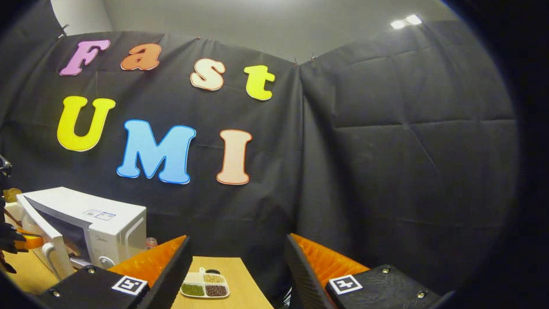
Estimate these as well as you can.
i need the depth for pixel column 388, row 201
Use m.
0.532 metres
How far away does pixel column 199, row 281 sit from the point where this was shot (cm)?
47.5 centimetres
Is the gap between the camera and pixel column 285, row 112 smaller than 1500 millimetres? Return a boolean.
true
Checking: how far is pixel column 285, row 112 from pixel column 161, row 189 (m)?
0.746 metres
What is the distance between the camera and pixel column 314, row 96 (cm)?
90.9 centimetres
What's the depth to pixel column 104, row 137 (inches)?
23.4 inches
